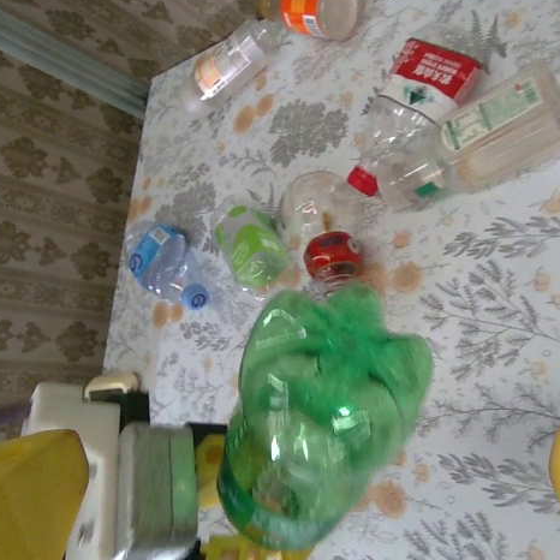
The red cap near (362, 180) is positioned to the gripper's right.
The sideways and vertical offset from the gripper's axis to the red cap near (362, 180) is 49 mm to the right and 42 mm down.
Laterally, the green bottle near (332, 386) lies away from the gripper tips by 5 mm to the right.
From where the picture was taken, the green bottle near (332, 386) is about 138 mm away.
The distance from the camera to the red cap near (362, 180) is 455 mm.
